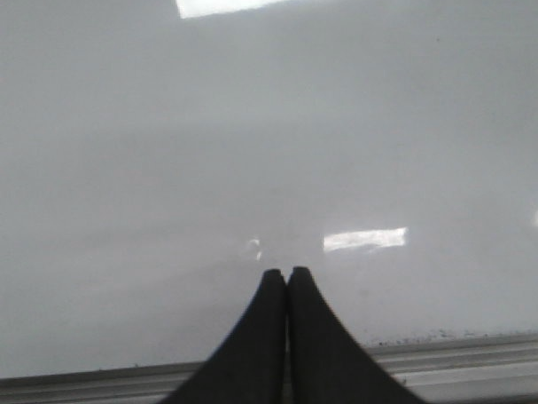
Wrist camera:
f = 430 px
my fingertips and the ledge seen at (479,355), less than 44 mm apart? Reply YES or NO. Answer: NO
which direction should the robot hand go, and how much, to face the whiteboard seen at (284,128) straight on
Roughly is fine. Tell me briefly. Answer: Translate 1 mm to the left and 35 mm up.
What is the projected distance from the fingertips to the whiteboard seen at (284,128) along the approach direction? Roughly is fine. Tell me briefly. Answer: Estimated 50 mm.
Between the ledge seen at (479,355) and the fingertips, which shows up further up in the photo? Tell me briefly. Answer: In the photo, the fingertips appear further up.
